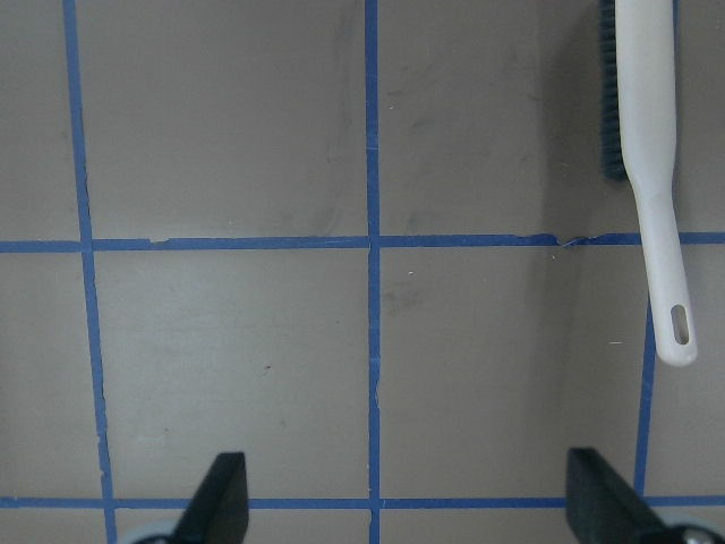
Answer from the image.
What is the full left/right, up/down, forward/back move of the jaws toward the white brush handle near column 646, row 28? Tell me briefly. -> The fingertips need to go 184 millimetres to the right, 209 millimetres up and 223 millimetres forward.
